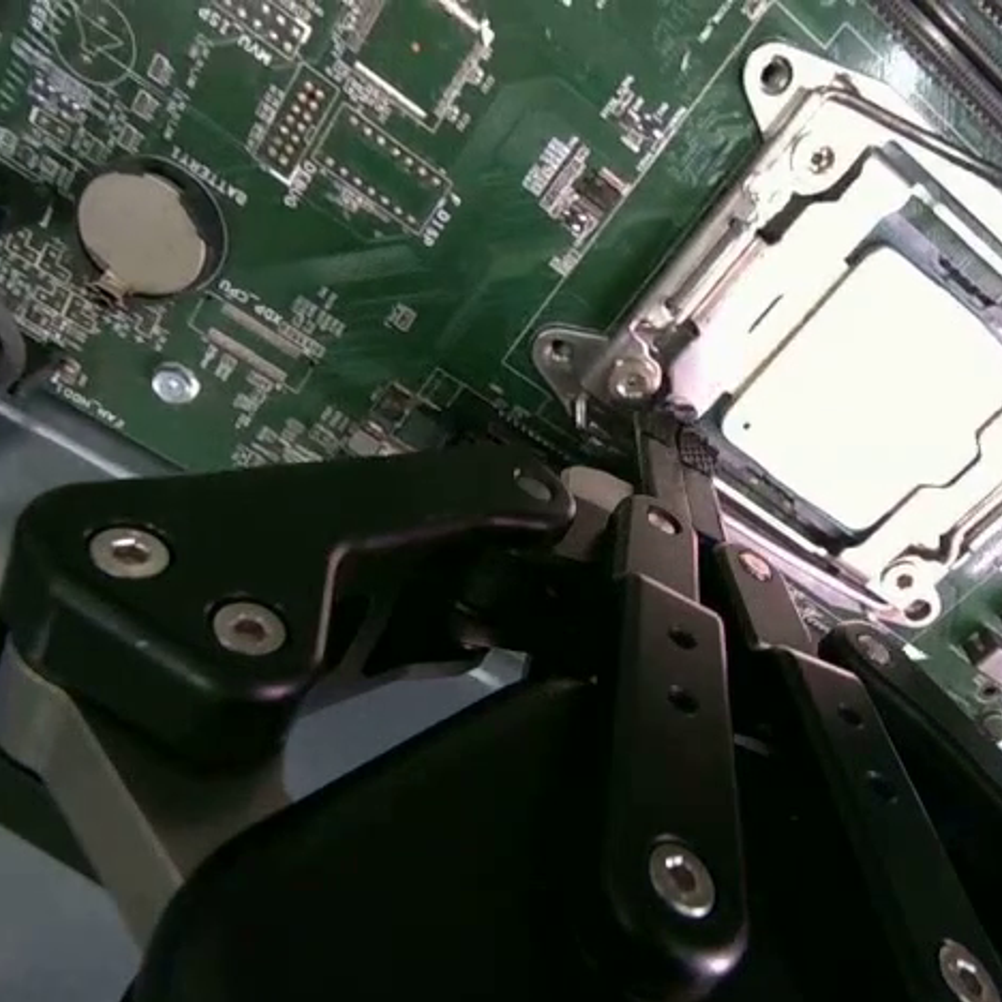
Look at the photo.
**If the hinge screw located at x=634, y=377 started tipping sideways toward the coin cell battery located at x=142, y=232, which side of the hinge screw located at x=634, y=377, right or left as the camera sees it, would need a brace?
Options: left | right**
left

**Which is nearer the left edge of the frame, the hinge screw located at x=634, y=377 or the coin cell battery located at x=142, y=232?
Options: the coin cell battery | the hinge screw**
the coin cell battery

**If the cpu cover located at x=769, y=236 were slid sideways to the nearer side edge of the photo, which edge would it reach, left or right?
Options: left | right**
right

